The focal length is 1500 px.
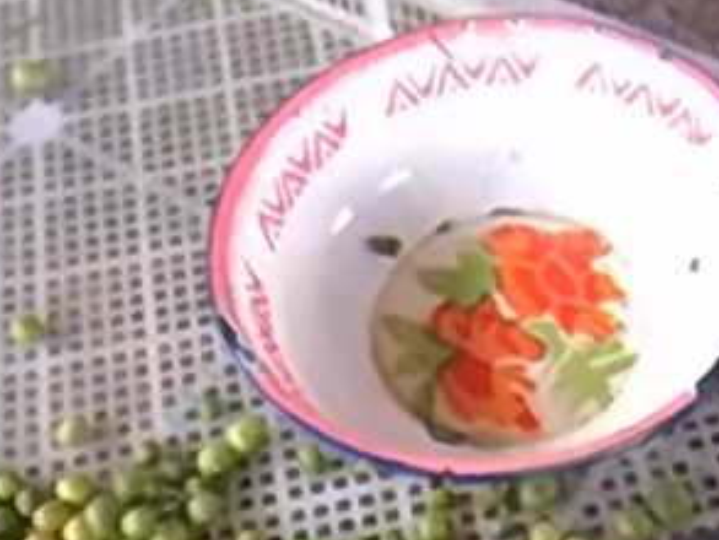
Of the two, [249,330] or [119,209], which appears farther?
[119,209]

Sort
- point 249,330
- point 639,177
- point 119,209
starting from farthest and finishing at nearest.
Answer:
point 119,209 → point 639,177 → point 249,330

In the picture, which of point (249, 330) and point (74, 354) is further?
point (74, 354)

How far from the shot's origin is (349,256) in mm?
566

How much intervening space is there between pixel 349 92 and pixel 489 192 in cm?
6.8

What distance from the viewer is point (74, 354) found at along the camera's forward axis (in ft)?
1.900

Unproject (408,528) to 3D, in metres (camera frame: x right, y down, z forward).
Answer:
(0.017, 0.087, 0.509)

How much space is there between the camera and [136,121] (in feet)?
2.116

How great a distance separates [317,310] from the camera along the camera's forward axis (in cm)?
54.3

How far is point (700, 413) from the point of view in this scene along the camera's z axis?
20.33 inches

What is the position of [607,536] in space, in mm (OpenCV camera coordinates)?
(82, 88, 491)

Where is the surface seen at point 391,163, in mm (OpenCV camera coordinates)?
(12, -41, 571)

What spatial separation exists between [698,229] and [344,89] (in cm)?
14.0

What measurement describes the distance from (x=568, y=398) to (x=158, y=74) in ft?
0.805

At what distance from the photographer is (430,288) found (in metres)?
0.562

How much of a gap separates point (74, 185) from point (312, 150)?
12.2cm

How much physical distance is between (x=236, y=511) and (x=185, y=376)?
2.41 inches

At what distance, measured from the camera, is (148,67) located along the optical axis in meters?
0.665

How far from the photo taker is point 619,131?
1.848ft

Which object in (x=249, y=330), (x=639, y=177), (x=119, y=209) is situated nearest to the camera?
(x=249, y=330)

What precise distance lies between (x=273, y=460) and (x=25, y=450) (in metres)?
0.091

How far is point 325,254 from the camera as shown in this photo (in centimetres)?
55.9
